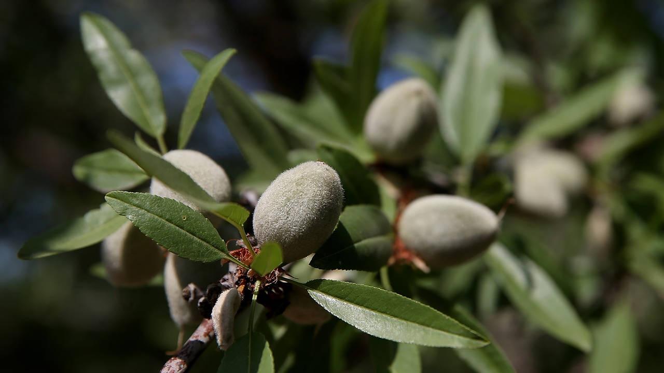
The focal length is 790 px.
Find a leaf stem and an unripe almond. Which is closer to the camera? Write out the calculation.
Leaf stem: at (253, 305), depth ≈ 20.9 cm
Unripe almond: at (447, 229), depth ≈ 23.9 cm
Depths: 20.9 < 23.9
Answer: leaf stem
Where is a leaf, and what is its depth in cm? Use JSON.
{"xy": [391, 316], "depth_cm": 20.7}
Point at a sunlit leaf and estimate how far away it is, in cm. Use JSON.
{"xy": [124, 73], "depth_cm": 25.9}
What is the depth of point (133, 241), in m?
0.241
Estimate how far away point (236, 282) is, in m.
0.214
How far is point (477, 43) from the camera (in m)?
0.350
